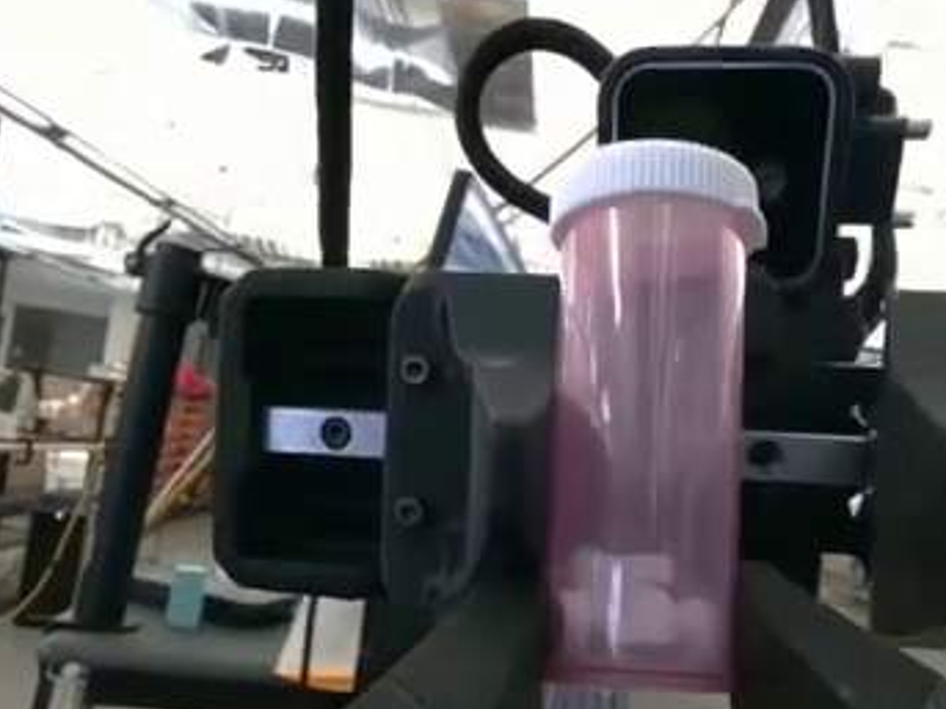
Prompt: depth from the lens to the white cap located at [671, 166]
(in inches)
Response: About 4.1 inches from the camera.

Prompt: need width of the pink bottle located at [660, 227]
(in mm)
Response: Around 21 millimetres, I'd say.

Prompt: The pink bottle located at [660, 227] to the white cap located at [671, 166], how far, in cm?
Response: Best guess: 0.7 centimetres.

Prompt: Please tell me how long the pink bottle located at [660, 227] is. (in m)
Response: It's 0.062 metres long.

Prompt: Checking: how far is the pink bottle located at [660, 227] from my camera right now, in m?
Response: The pink bottle located at [660, 227] sits about 0.104 metres away.

